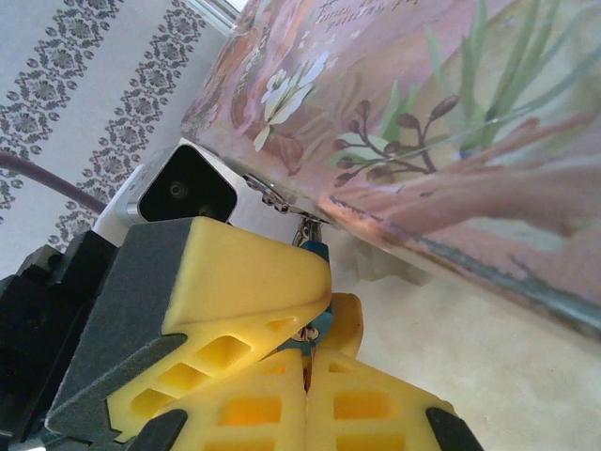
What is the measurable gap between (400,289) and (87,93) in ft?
2.143

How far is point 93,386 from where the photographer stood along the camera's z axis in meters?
0.078

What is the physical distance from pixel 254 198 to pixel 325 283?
216 millimetres

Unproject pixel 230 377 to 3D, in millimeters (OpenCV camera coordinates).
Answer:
(-14, 30, 76)

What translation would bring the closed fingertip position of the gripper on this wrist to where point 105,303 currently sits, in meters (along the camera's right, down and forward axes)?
(-0.051, -0.016, 0.002)

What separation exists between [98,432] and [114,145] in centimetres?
64.0

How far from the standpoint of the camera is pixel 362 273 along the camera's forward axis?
0.573ft

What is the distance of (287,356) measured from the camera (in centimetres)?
8.4

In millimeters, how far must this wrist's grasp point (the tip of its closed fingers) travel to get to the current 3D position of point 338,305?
24

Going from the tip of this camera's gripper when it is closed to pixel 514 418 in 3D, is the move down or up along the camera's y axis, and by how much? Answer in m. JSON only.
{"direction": "down", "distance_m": 0.019}

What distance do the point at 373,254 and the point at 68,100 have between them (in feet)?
2.060

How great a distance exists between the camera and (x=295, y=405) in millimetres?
65

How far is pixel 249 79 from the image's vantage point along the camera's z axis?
0.145 m

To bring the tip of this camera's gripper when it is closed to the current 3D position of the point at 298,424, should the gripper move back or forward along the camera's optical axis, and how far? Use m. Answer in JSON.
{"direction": "back", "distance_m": 0.033}

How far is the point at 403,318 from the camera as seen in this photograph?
147 mm

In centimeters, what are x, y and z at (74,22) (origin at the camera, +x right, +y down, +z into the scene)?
(-36.9, -33.8, 59.6)

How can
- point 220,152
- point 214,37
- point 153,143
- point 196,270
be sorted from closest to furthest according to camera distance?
point 196,270 < point 220,152 < point 153,143 < point 214,37

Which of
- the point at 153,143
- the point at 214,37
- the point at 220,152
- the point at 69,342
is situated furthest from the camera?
the point at 214,37

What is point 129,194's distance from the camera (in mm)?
160

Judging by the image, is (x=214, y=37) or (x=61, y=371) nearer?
(x=61, y=371)

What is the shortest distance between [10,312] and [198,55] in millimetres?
721

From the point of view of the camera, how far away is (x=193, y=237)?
93mm

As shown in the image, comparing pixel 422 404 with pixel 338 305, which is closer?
pixel 422 404

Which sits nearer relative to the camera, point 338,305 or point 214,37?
point 338,305

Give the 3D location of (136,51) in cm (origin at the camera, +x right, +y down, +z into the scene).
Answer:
(-29.2, -31.7, 65.1)

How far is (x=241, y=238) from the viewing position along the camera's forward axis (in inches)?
3.74

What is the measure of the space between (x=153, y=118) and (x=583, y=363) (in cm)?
70.7
